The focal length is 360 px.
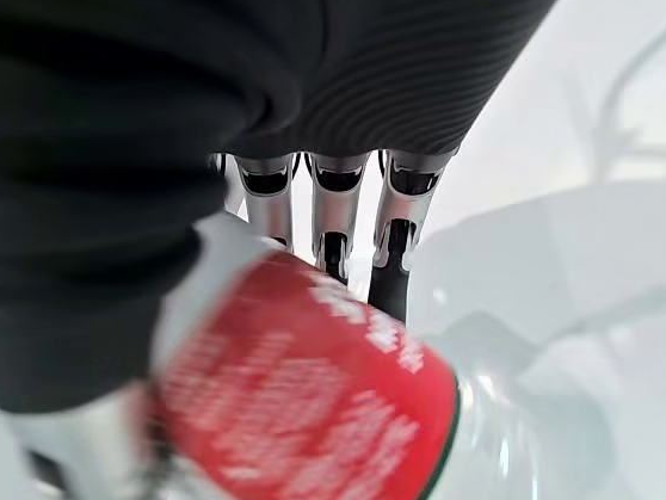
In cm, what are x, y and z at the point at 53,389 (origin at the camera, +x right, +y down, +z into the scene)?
(-4.5, 2.3, 5.4)

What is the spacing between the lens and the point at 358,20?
5.0cm

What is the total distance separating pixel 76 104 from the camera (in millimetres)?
38

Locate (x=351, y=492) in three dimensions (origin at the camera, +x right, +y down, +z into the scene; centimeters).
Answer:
(0.5, 6.8, 9.7)

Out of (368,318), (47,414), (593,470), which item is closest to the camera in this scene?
(47,414)

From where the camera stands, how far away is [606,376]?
0.170m

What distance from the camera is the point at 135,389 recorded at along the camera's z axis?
0.201ft

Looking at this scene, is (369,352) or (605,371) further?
(605,371)

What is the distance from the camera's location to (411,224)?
0.430ft

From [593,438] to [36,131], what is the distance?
0.710ft

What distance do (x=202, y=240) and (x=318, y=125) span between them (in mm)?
31

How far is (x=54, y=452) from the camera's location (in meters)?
0.060

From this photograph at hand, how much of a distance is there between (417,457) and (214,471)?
0.202 ft

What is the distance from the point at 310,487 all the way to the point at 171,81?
75mm

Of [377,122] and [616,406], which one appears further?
[616,406]

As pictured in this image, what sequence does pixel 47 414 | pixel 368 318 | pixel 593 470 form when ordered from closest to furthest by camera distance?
pixel 47 414, pixel 368 318, pixel 593 470

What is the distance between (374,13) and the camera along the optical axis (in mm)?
50

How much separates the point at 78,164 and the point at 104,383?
0.123ft

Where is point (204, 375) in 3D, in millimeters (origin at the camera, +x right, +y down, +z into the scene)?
(-26, 25, 70)

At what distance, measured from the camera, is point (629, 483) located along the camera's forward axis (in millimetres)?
148

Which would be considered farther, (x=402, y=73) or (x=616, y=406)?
(x=616, y=406)

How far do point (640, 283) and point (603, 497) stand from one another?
98 millimetres

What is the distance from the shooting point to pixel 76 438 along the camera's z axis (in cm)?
5.9
